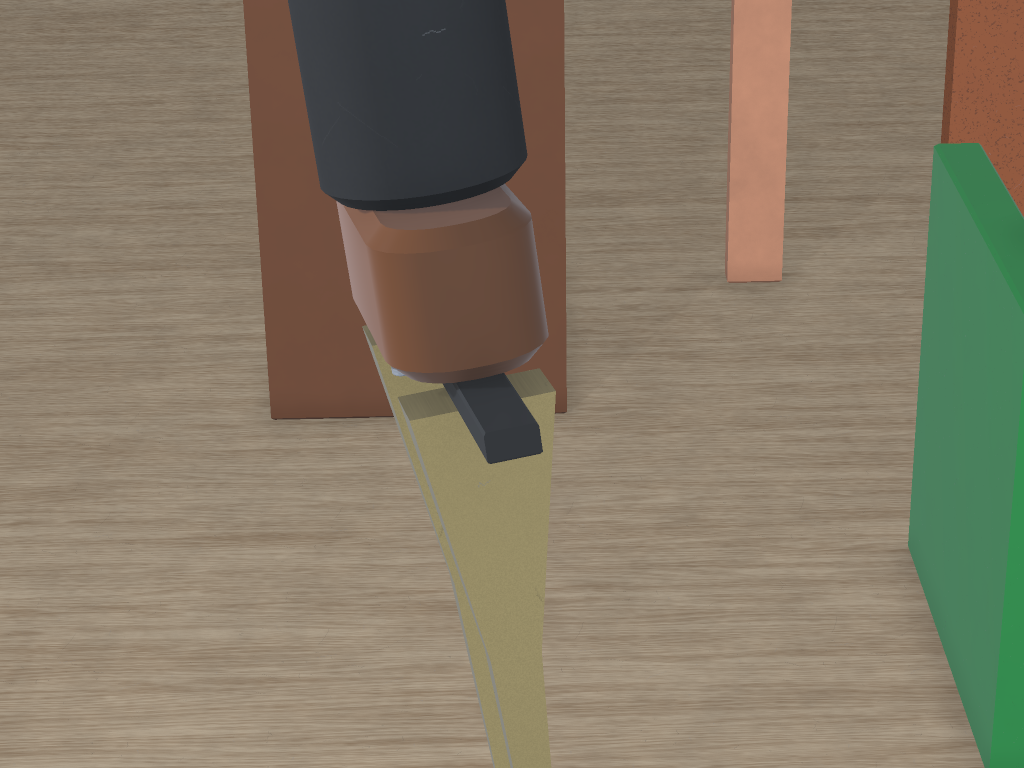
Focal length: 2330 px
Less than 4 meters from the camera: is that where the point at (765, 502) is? Yep.
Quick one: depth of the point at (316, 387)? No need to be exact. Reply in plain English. Estimated at 3.1 meters.
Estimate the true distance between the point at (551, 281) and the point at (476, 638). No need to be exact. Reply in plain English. About 2.5 meters apart.
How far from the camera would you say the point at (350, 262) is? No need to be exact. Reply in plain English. The point at (350, 262) sits about 0.5 meters away.
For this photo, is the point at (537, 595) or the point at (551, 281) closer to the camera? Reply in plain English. The closer one is the point at (537, 595).
